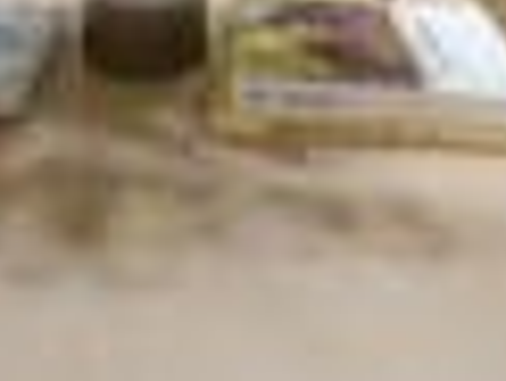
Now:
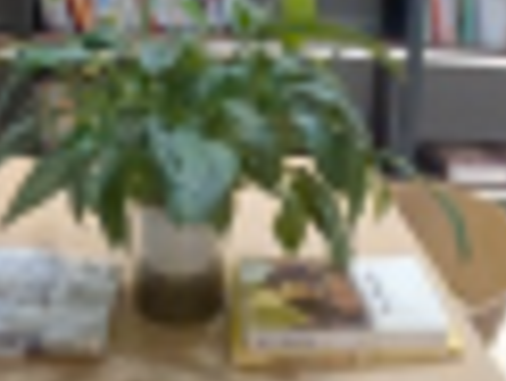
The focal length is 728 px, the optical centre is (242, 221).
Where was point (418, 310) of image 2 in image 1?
[494, 73]
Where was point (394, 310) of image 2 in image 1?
[457, 69]
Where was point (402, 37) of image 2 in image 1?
out of view
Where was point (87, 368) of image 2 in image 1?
out of view
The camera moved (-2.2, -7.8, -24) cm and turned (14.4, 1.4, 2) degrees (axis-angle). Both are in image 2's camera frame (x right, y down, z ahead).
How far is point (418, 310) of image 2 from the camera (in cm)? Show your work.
Same point in image 1: (494, 73)
Lens distortion: too large to triangulate
Depth ≈ 72.8 cm
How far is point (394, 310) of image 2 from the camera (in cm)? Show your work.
Same point in image 1: (457, 69)
Lens distortion: too large to triangulate
Depth ≈ 72.6 cm
